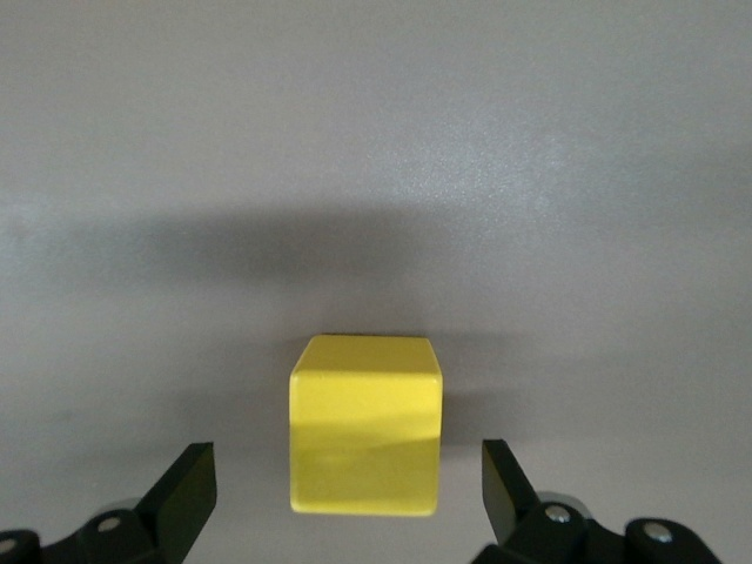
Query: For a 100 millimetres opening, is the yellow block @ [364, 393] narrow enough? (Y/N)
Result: Y
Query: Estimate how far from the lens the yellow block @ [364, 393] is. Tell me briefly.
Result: The camera is 149 millimetres from the yellow block @ [364, 393].
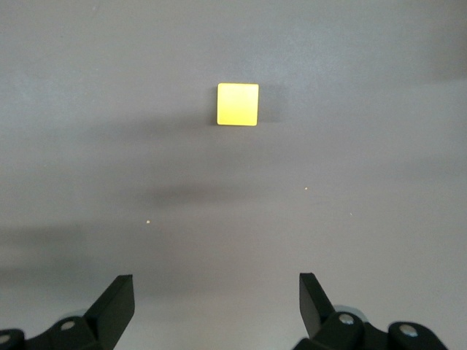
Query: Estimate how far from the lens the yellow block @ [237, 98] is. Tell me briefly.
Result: The camera is 343 millimetres from the yellow block @ [237, 98].
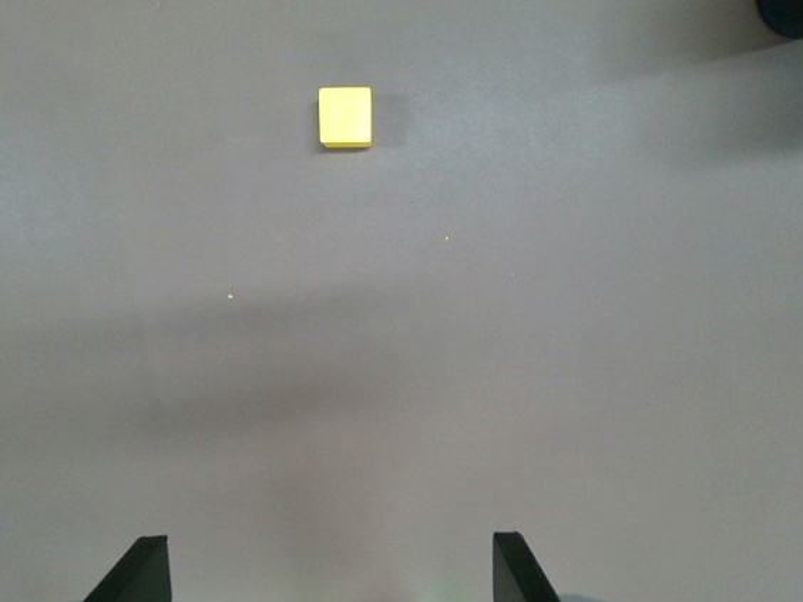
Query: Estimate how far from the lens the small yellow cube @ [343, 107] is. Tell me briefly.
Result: The camera is 523 millimetres from the small yellow cube @ [343, 107].
